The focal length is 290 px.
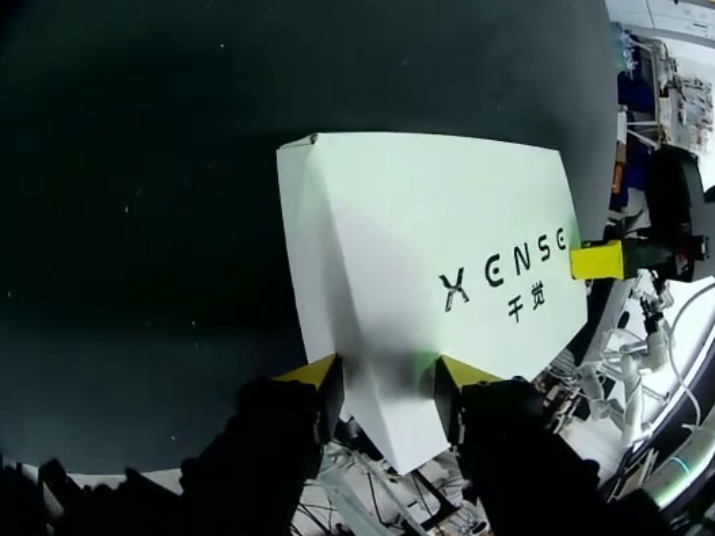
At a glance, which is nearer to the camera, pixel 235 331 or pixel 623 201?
pixel 235 331

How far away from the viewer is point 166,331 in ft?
0.392

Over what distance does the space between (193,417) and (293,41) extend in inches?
8.43

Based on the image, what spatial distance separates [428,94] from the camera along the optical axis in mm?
143

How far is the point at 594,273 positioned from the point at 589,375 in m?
1.835

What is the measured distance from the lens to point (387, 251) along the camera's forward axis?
10.3cm

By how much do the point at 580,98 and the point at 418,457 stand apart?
42.6 cm

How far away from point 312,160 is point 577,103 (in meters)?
0.366

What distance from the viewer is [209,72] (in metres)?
0.089

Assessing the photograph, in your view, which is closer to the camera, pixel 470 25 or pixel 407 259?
pixel 407 259

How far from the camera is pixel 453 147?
116 mm

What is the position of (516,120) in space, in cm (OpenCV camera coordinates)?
(12.9, -12.3, 18.8)

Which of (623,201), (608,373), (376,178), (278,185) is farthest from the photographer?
(623,201)

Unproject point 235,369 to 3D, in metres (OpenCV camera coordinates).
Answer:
(-0.071, 0.058, 0.146)

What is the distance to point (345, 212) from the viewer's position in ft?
0.310

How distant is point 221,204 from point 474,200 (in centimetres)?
11.4

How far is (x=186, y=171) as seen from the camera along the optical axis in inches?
4.02

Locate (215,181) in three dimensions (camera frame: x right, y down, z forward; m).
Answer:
(-0.063, -0.037, 0.110)

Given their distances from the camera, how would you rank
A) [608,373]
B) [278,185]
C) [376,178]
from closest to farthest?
[376,178], [278,185], [608,373]

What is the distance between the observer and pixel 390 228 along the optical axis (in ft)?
0.338

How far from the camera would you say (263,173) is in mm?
120

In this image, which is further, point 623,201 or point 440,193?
point 623,201

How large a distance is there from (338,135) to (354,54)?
6.4cm
